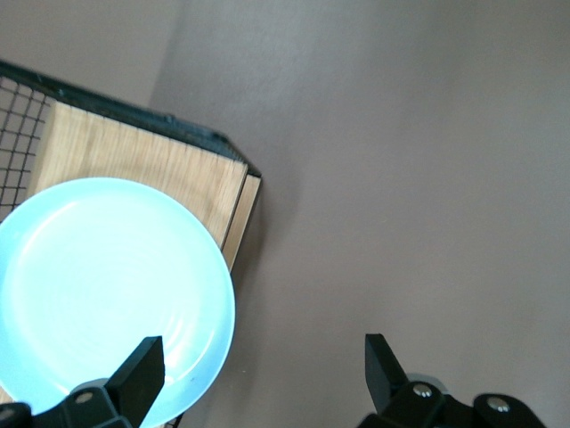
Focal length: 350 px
Operator: What's the range from the camera to the plate at pixel 99,295? (in centimetres) Don't use digits.
Robot: Twenty-five centimetres
Operator: So how far away from us is the spot at 378,332 in this picture? (in centimetres) Don't use digits.
Robot: Forty-three centimetres
Operator: Say whether the spot at 272,279 is located less than 95 centimetres from the camera that shot this. (yes/no)
Robot: Yes
Operator: How far is the spot at 315,160 from where the picture was taken? (in centimetres) Don't use digits.
Robot: Forty-one centimetres
Operator: Does the spot at 100,194 appear closer to the camera than the spot at 256,130 in this picture? (yes/no)
Robot: Yes
Operator: the camera and the spot at 306,236 less than 22 centimetres apart? (yes/no)
Robot: No
Operator: Along the viewing direction, how far away is the spot at 493,203? (in centimetres) Don't use digits.
Robot: Forty-two centimetres
Operator: How distant is the spot at 100,194 from the plate at pixel 99,295? (in centimetres) Don't use digits.
Robot: Eight centimetres
